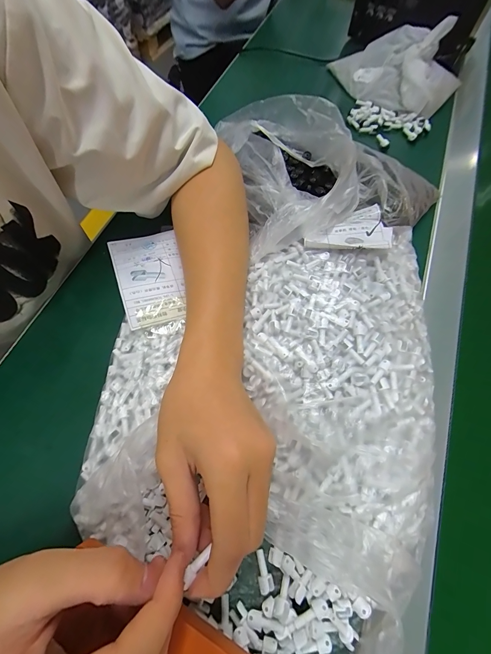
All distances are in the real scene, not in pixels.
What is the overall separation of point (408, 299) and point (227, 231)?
6.81 inches

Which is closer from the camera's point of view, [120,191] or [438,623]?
[120,191]

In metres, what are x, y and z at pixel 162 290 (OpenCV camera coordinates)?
(-0.077, -0.034, 0.262)

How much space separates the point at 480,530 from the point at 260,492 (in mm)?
1291

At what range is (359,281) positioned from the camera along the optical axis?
0.248 m

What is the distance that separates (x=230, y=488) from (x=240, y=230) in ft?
0.693

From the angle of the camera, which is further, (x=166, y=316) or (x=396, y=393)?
(x=166, y=316)

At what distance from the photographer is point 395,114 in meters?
0.409

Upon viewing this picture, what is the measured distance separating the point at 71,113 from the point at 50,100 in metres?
0.013

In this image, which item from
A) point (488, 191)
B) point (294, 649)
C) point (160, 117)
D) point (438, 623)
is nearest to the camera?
point (294, 649)

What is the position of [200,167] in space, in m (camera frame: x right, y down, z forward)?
(-0.040, -0.143, 0.252)

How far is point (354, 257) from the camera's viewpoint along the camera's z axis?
255 millimetres

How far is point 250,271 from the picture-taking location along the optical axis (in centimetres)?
27.6

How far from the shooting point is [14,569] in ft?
0.421

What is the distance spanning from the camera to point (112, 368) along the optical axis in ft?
0.806

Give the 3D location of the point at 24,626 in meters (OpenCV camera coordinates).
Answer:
(-0.090, 0.123, 0.115)

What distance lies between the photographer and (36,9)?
152 mm

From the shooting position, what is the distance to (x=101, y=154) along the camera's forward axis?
20.7 centimetres

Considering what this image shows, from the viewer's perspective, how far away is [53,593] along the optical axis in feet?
0.394

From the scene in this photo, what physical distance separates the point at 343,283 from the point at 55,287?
0.285m

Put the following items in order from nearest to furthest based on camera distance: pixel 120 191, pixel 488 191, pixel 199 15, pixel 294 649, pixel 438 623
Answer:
pixel 294 649 < pixel 120 191 < pixel 199 15 < pixel 438 623 < pixel 488 191

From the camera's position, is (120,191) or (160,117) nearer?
(160,117)

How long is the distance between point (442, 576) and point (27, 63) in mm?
1543
